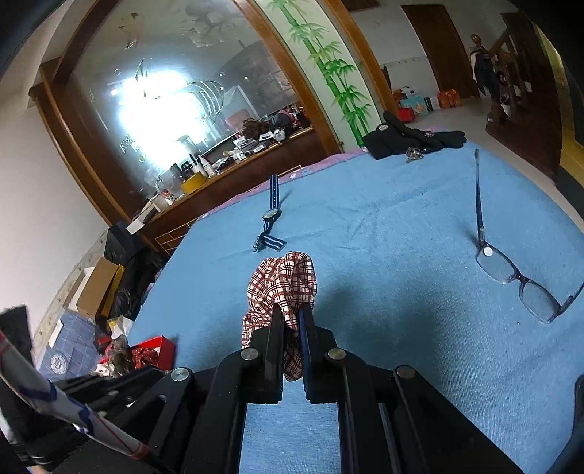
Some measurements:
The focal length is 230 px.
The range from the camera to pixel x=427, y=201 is 0.30 m.
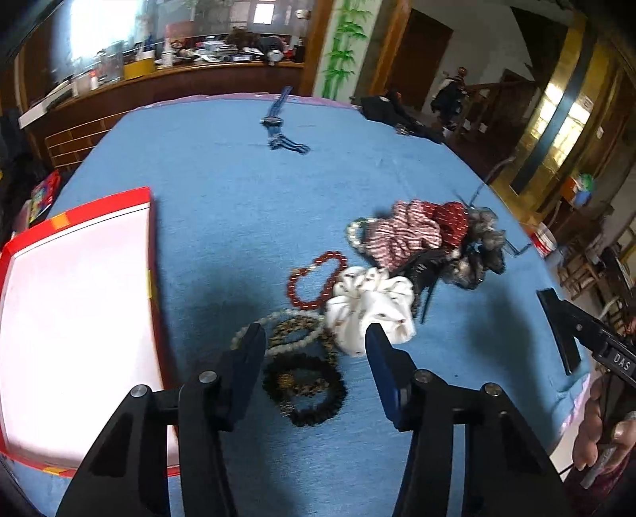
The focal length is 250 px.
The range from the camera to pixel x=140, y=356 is 0.14 m.
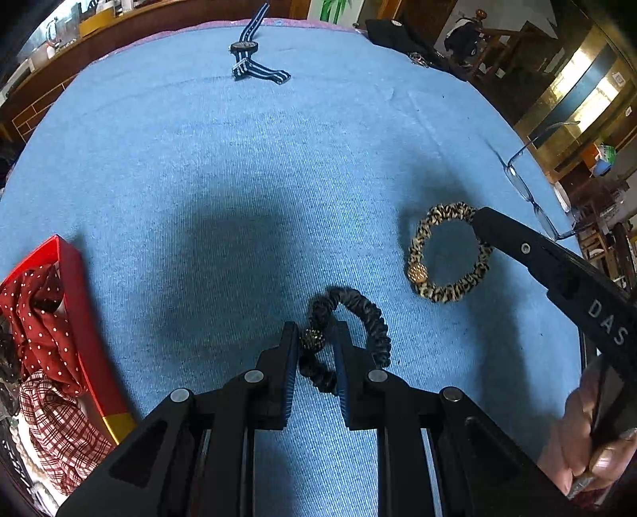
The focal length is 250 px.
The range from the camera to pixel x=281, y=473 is 0.10 m.
